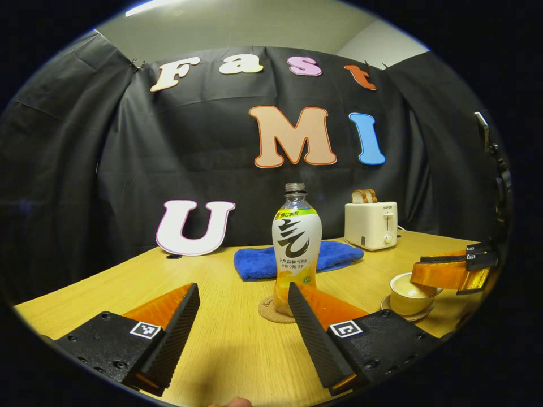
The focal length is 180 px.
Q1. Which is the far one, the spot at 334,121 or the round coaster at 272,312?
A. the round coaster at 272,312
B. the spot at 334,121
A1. B

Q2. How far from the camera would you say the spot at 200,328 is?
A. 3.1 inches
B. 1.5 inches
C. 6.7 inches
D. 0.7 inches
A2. C

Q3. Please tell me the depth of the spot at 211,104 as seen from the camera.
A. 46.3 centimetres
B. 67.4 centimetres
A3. B

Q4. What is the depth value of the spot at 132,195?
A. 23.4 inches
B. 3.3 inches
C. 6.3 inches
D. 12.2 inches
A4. A

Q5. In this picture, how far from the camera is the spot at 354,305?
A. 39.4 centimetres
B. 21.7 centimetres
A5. B

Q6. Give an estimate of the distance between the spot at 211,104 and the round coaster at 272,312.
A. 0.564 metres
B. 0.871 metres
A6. B

